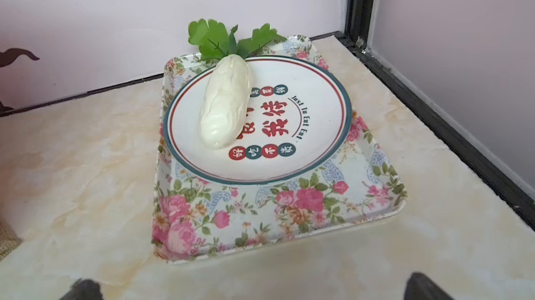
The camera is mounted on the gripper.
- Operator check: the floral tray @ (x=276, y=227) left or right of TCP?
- The answer is right.
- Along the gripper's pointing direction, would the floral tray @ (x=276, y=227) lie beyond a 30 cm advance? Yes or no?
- No
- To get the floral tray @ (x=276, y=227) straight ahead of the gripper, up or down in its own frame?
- It's down in the gripper's frame.
